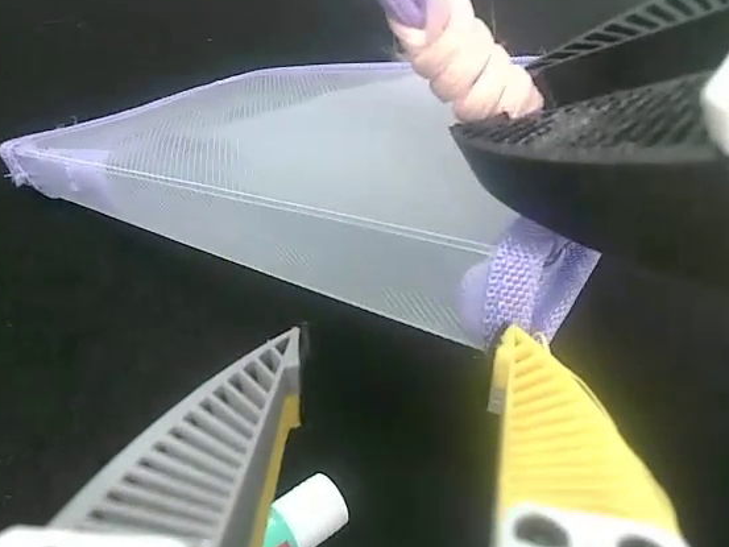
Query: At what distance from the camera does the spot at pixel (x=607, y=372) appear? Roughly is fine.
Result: Maybe 31cm.
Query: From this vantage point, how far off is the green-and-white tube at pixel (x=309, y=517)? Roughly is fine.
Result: 21cm from the camera.
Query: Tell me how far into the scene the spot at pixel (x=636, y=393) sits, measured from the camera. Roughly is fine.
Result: Somewhere near 31cm.
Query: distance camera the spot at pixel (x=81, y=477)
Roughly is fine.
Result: 21cm, roughly.
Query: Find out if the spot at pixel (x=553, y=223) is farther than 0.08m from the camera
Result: yes
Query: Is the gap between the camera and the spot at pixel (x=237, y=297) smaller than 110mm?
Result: no
